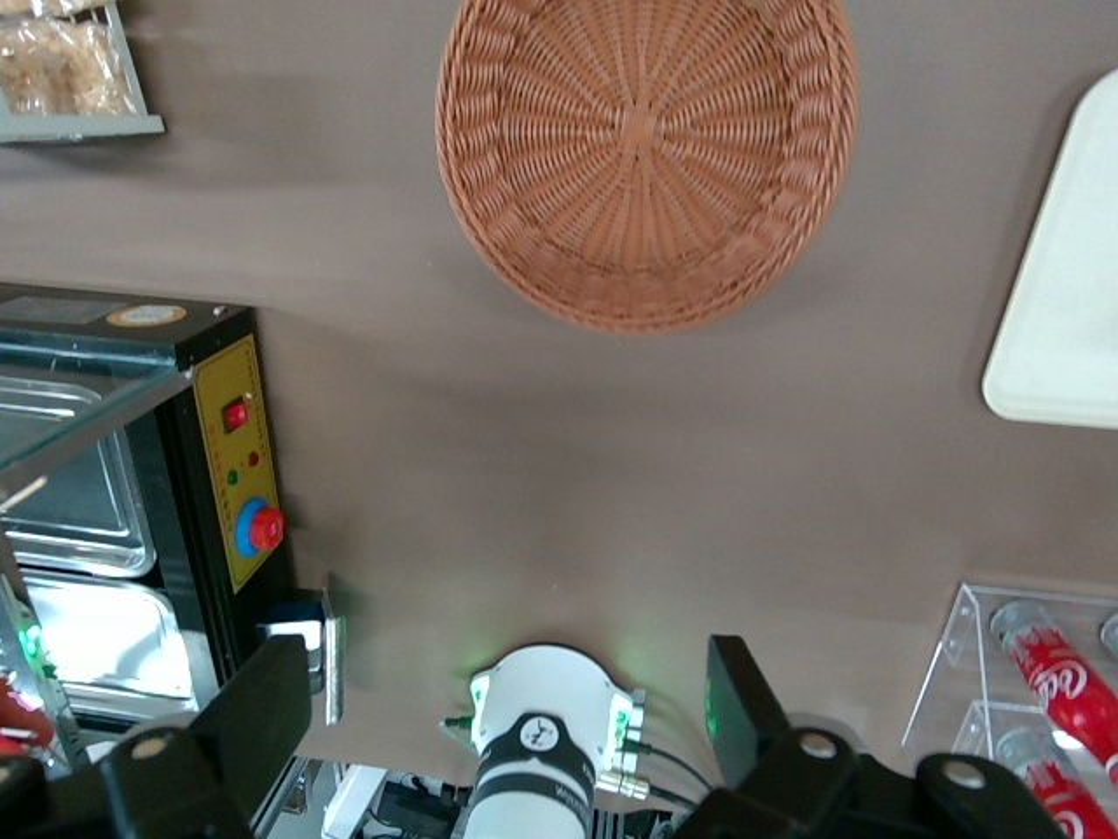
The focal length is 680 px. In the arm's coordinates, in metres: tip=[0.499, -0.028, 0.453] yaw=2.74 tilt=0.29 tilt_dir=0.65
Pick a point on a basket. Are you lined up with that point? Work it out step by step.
Basket: at (641, 152)
Spot straight below the gripper: (620, 281)
Gap right in the image ~ 0.014 m
Gap up in the image ~ 0.098 m
Image right, in the arm's axes = (cos(yaw), sin(yaw)) = (cos(2.74), sin(2.74)) = (-0.920, 0.391)
Image up, in the arm's axes = (-sin(yaw), cos(yaw)) = (-0.391, -0.920)
Move = gap right * image right + gap up * image up = 0.014 * (-0.920, 0.391) + 0.098 * (-0.391, -0.920) = (-0.051, -0.085) m
Target = tip + move = (0.499, -0.028) + (-0.051, -0.085) = (0.448, -0.113) m
Length of the move = sqrt((-0.051)**2 + (-0.085)**2) = 0.099 m
Lined up (within 0.02 m)? 0.099 >= 0.02, so no
